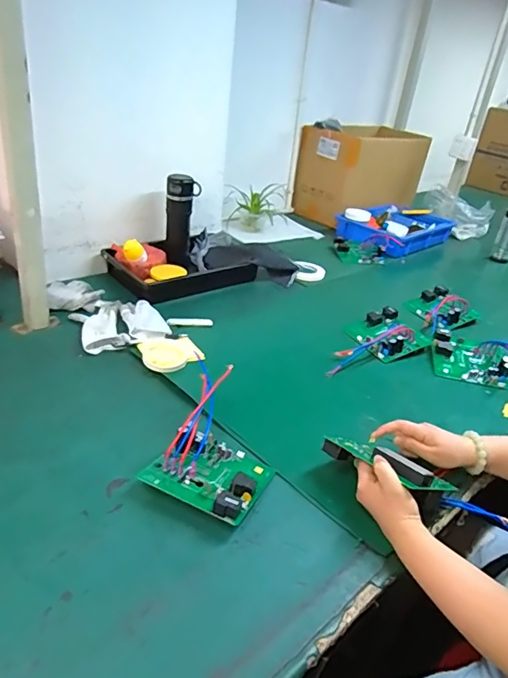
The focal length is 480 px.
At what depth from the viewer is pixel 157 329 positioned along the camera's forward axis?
1021 mm

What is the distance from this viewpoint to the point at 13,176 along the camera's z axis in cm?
86.9

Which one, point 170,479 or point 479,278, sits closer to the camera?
point 170,479

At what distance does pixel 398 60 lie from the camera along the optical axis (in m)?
2.088

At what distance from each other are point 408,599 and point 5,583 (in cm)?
74.8

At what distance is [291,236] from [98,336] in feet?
3.130

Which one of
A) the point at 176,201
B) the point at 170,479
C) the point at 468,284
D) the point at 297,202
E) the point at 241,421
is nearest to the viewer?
the point at 170,479

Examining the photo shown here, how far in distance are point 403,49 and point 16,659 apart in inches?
94.22

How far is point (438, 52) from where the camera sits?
2034mm

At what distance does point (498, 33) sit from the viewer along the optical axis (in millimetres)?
1821

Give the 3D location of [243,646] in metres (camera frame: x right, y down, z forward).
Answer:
(-0.011, 0.325, 0.509)

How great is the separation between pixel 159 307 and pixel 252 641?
767mm

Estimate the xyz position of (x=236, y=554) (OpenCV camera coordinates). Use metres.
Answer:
(-0.021, 0.271, 0.604)

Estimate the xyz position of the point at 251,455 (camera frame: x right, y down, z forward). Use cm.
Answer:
(-0.4, 18.1, 74.2)

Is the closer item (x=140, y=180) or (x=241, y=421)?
(x=241, y=421)

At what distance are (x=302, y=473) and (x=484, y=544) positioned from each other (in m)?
0.401

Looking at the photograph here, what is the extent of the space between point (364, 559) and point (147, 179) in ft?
3.567

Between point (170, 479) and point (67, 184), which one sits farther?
point (67, 184)

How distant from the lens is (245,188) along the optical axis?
1.770 metres

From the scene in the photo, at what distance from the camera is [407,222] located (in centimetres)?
190.4

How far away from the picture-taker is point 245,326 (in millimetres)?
1104

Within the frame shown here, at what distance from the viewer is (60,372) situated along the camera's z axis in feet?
2.918

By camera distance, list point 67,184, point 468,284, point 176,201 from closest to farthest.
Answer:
1. point 67,184
2. point 176,201
3. point 468,284
